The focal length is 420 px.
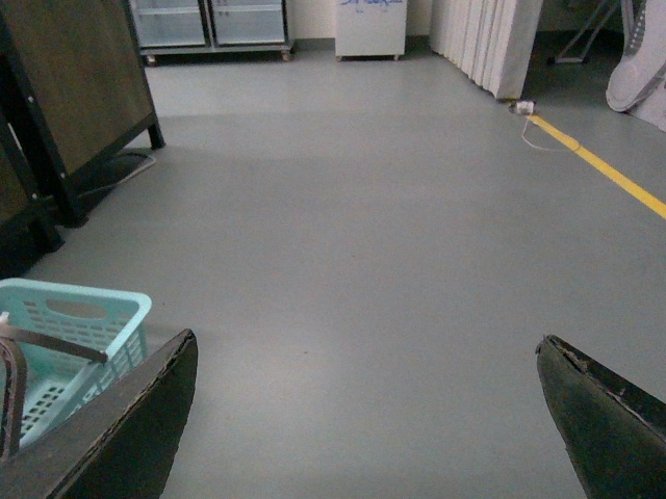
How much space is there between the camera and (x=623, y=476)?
0.074 meters

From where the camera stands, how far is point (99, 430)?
0.217ft

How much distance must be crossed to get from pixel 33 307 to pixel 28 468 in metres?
0.811

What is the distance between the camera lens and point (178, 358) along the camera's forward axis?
87 mm

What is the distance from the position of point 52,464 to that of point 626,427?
0.309 ft

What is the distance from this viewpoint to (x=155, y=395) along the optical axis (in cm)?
7.8

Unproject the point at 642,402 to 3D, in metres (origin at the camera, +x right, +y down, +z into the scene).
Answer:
(0.056, 0.027, 0.074)

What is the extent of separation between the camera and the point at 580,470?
8.5 centimetres

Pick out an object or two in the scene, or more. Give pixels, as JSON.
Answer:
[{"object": "white chest", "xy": [370, 26]}]

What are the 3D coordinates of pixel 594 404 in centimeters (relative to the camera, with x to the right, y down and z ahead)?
(5.1, 2.9, 8.0)

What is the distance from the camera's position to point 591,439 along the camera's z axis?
0.267 ft

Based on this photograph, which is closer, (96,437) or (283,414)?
(96,437)

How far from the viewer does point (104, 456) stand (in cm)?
6.5

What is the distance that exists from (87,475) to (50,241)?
4.274 ft

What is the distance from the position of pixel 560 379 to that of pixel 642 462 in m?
0.022

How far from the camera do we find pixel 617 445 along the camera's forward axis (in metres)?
0.075
